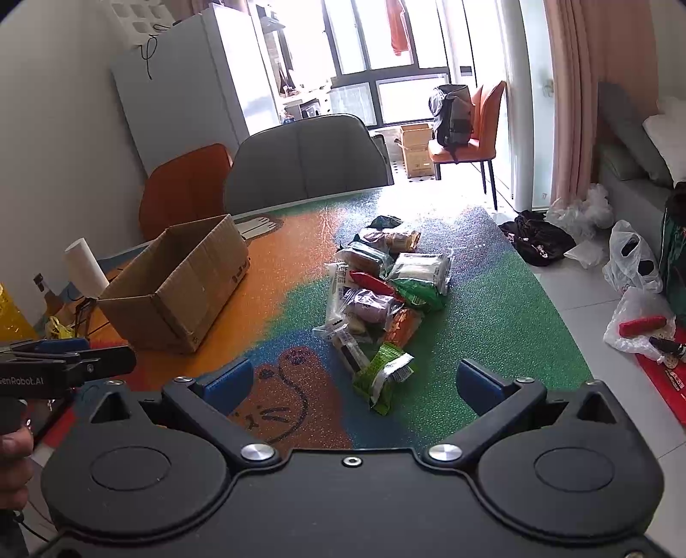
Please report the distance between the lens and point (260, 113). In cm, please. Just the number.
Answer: 114.7
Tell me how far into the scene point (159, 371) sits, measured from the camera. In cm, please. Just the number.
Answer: 36.1
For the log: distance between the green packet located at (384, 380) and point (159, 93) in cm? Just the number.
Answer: 128.5
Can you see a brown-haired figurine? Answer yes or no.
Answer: no
